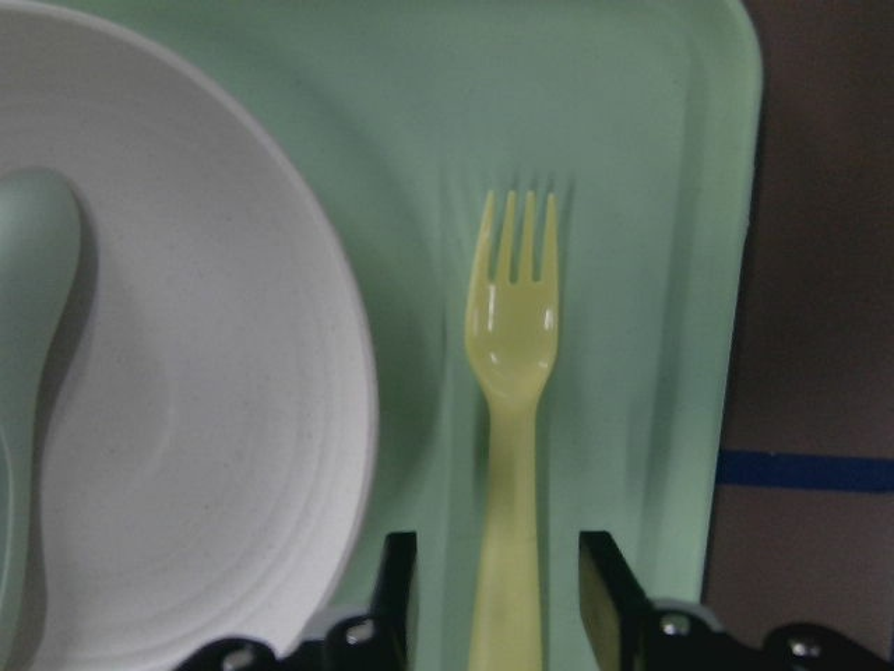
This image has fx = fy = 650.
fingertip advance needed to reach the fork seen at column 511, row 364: 2.3 cm
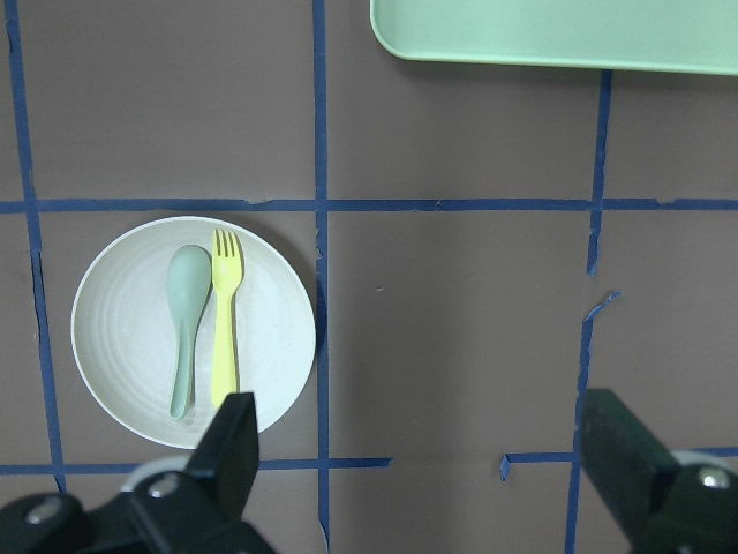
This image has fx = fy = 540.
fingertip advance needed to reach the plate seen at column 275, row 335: 29.7 cm
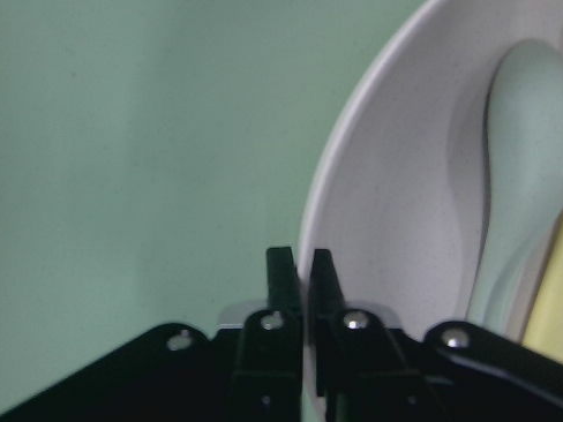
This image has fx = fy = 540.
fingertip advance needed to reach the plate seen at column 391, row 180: 0.8 cm
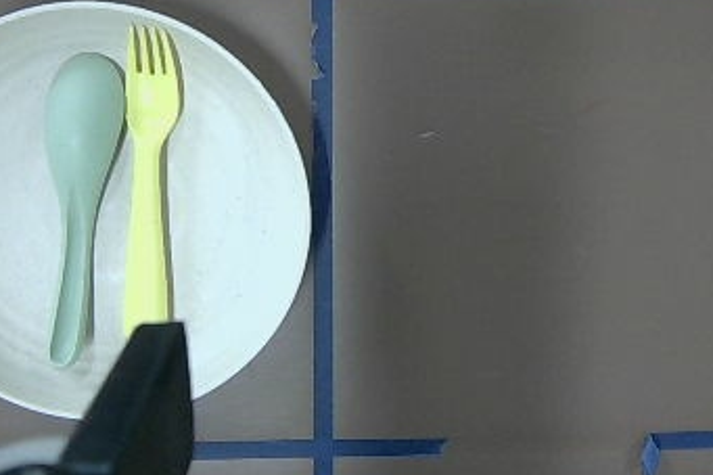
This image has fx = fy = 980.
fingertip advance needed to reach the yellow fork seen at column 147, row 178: 28.9 cm
